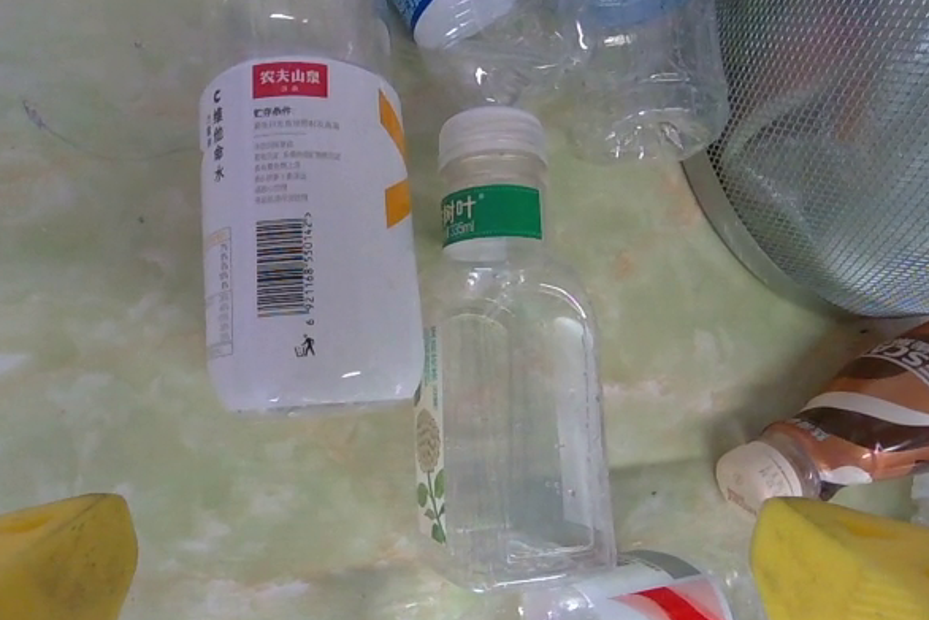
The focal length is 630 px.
To separate the white-labelled bottle at (308, 232) from the brown bottle at (855, 430) by inserting the gripper between them, on which side of the brown bottle at (855, 430) does it enter in the image, left or right? Answer: left
Which side edge, left or right, could the white-labelled bottle at (308, 232) reach only after the longer sideways trip? Answer: right
Trimming the image from the bottom edge upward, which of the brown bottle at (855, 430) or the white-labelled bottle at (308, 232) stays visible longer? Answer: the white-labelled bottle
Adding atmospheric haze in post, where far objects fade toward gray, which of the white-labelled bottle at (308, 232) or the brown bottle at (855, 430) would keep more of its original color? Answer: the white-labelled bottle
